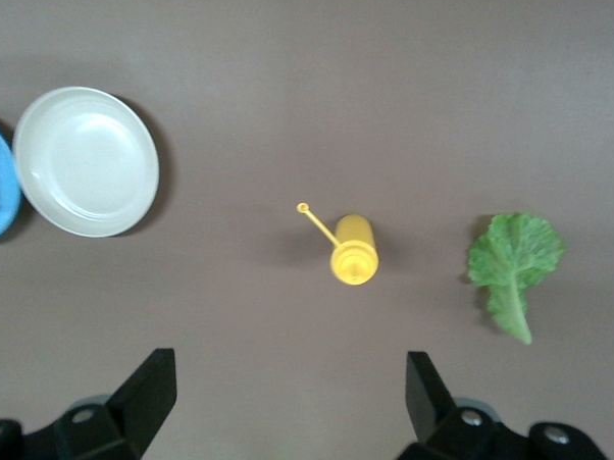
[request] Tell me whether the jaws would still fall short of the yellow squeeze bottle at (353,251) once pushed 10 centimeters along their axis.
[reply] yes
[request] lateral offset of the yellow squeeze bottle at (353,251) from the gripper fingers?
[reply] right by 46 millimeters
